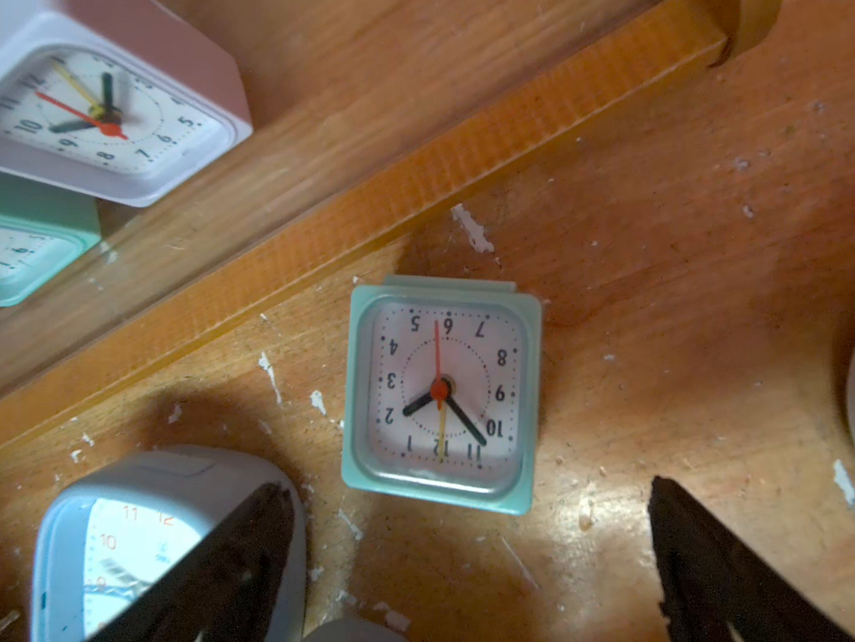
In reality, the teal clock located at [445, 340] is 59 mm wide.
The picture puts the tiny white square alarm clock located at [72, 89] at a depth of 110 mm.
